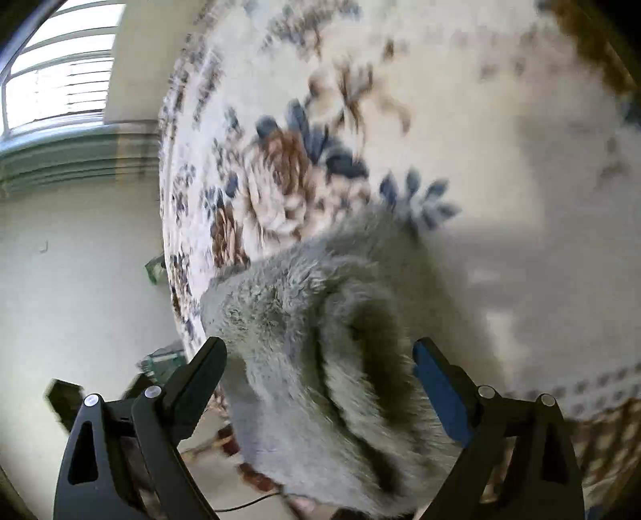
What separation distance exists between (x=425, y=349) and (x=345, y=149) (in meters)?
0.173

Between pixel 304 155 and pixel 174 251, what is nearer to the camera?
pixel 304 155

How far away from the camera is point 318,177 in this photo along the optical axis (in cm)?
22.8

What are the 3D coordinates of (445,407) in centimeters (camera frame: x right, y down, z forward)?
(4.5, 4.9, 6.9)

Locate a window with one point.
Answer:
(56, 68)

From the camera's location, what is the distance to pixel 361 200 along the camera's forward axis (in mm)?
194

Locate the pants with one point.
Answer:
[321, 340]

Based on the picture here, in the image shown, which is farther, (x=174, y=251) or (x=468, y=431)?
(x=174, y=251)

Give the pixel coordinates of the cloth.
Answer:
(361, 100)

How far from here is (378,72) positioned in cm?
15.4

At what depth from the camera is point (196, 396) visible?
0.073m

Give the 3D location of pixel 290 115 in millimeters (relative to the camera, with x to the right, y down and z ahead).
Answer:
(-35, -186, 251)

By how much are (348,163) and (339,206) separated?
0.128 ft

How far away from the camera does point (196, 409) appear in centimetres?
7.0

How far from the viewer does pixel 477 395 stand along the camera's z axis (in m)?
0.061

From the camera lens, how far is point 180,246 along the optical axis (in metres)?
0.708

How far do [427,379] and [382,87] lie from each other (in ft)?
0.681

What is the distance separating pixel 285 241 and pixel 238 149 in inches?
7.96

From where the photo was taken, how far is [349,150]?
0.632 ft
